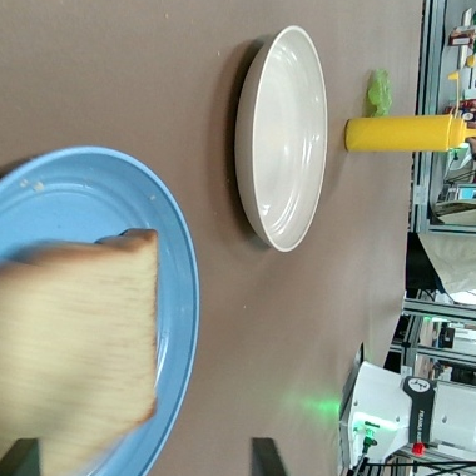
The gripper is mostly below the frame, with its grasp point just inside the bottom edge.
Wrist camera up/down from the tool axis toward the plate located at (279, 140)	up
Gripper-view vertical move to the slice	up
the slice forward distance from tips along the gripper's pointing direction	5 cm
